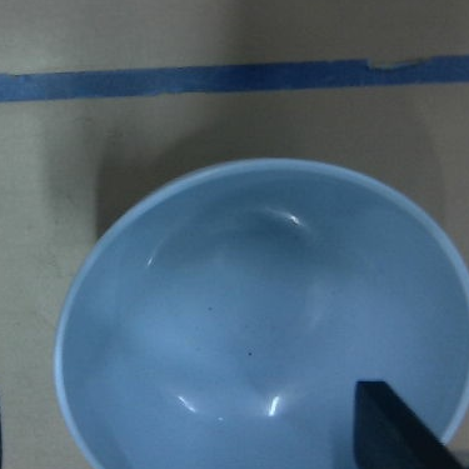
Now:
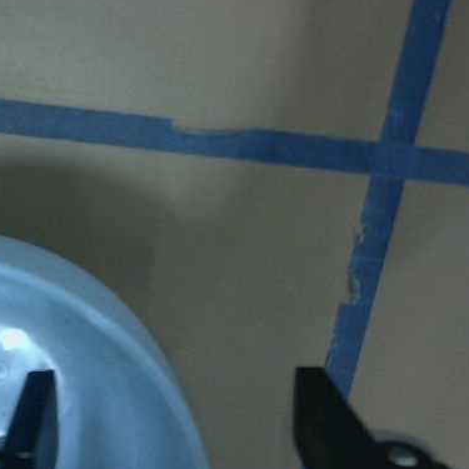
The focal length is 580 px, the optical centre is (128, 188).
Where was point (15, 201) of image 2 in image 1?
[245, 146]
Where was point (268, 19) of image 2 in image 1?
out of view
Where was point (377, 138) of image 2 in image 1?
out of view
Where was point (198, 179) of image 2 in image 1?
[391, 104]
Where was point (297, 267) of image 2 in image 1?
out of view
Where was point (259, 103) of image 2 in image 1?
[436, 35]
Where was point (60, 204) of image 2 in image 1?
[281, 142]
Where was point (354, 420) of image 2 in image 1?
on the gripper
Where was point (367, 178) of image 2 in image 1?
out of view
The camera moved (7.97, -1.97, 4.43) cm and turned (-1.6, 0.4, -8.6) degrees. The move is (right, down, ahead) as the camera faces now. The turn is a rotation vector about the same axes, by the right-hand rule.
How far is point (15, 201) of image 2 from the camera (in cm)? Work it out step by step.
Same point in image 1: (245, 146)
Lens distortion: small
Corrected for the turn = (245, 146) rotated by (1.6, -0.4, 8.6) degrees = (247, 148)
Shift in x = 247 - 15 = 232 px
Pixels from centre = 247 - 128 = 119 px
Depth = (focal length · move right - pixels from centre · move ahead) / shift = (580 · 7.97 - 119 · 4.43) / 232 = (4622.6 - 527.17) / 232 = 4095.43 / 232 = 17.7 cm
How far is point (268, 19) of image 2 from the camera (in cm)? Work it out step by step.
Same point in image 1: out of view, so can't triangulate
Estimated depth ≈ 15.7 cm
